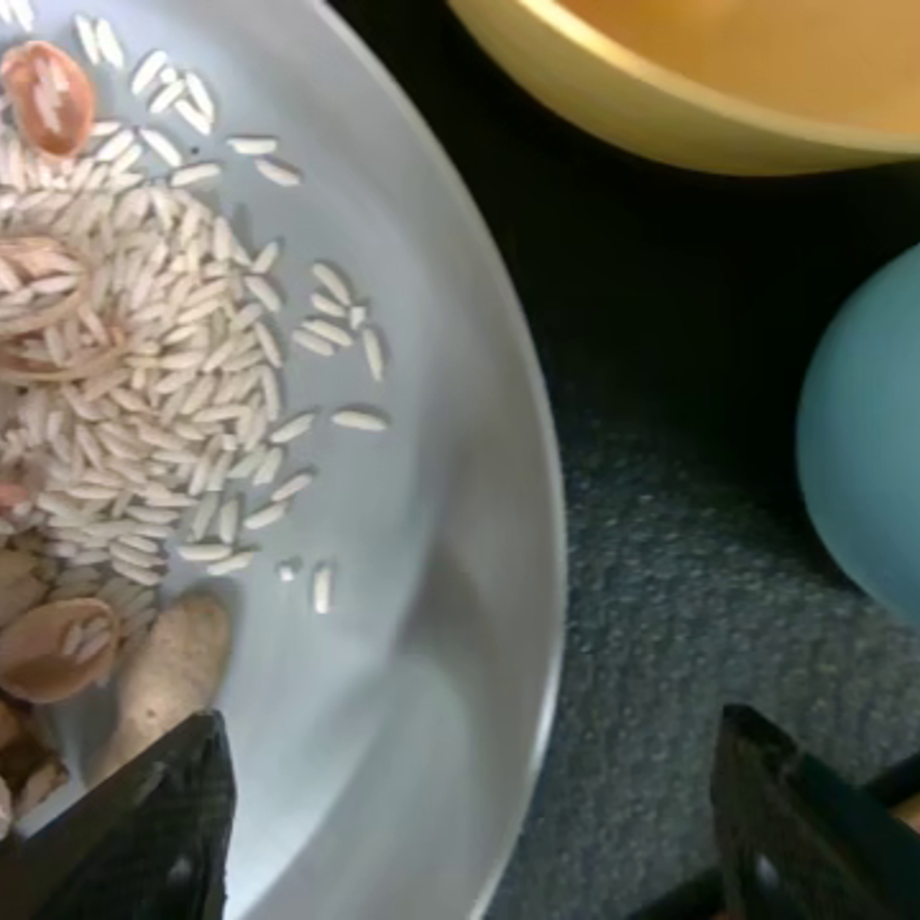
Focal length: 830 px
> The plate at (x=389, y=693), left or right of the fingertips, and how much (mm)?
Left: 12 mm.
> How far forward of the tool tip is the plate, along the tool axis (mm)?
21 mm.
